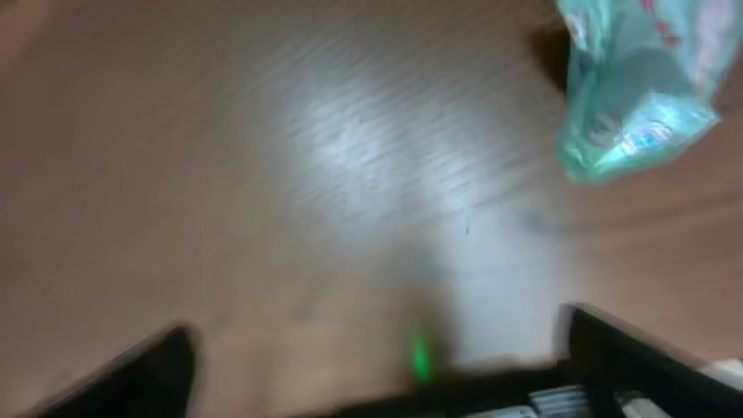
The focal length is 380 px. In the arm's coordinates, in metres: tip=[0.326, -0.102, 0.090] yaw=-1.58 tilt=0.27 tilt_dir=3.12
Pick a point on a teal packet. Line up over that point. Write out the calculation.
Teal packet: pixel (633, 94)
Spot straight below the gripper: (369, 138)
Gap right in the image: about 0.081 m
Gap up in the image: about 0.041 m
Image right, in the arm's axes = (cos(yaw), sin(yaw)) = (cos(-1.58), sin(-1.58)) = (-0.009, -1.000)
Image up, in the arm's axes = (-sin(yaw), cos(yaw)) = (1.000, -0.009)
Move = gap right * image right + gap up * image up = 0.081 * (-0.009, -1.000) + 0.041 * (1.000, -0.009) = (0.040, -0.081) m
Target = tip + move = (0.326, -0.102) + (0.040, -0.081) = (0.366, -0.183) m
Length of the move = sqrt(0.040^2 + (-0.081)^2) = 0.090 m
Lined up already (within 0.02 m)? 0.090 >= 0.02, so no
